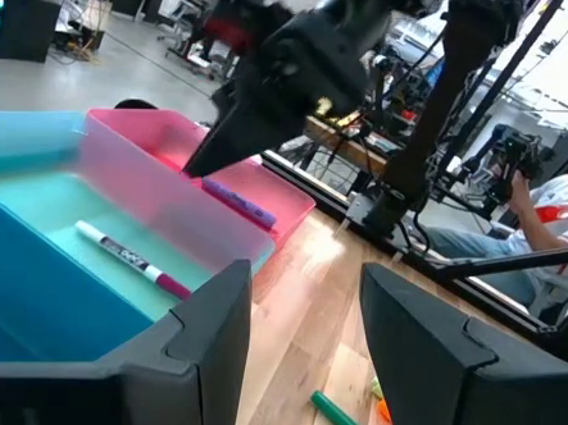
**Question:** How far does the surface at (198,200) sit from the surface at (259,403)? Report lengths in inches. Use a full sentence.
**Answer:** The distance of the surface at (259,403) from the surface at (198,200) is about 7.7 in.

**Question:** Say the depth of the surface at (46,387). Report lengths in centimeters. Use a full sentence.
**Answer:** Measured from the camera, the surface at (46,387) is 3.4 cm away.

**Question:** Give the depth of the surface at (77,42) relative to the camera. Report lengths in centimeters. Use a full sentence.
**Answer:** The surface at (77,42) is at a depth of 371.2 cm.

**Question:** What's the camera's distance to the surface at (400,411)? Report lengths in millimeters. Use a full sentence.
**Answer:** Relative to the camera, the surface at (400,411) sits at a depth of 83 mm.

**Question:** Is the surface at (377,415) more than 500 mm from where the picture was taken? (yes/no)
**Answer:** No

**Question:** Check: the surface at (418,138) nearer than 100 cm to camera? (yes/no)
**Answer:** Yes

